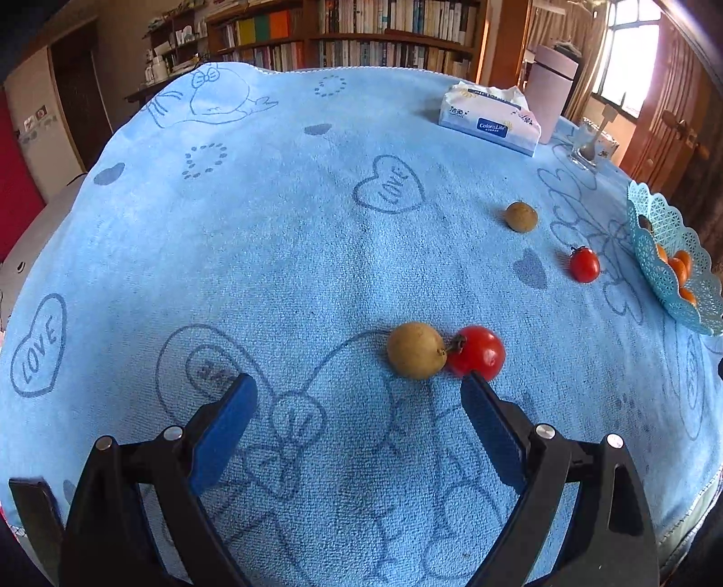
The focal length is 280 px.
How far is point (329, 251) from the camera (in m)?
0.17
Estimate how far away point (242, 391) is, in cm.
9.9
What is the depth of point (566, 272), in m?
0.17
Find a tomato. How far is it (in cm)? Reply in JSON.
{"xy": [475, 349], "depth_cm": 11.7}
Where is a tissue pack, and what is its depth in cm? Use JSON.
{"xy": [493, 115], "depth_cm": 24.7}
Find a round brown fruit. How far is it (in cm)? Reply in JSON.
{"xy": [415, 347], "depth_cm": 11.7}
